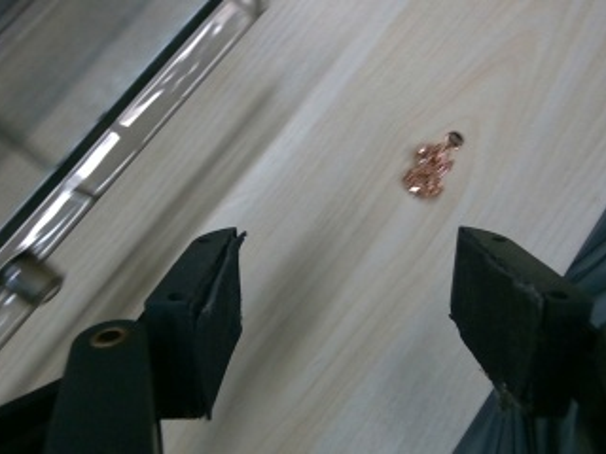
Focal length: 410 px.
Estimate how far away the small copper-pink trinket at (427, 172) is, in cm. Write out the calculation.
Physical span ~ 2.8 cm
Endpoints: (416, 196), (447, 133)
Span in pixels = sqrt((447 - 416)**2 + (196 - 133)**2) = 70 px
Distance from the camera = focal length * physical span / span in pixels = 410 * 2.8 / 70 = 16.4 cm
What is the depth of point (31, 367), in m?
0.139
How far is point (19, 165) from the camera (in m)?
0.146
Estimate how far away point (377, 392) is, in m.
0.148
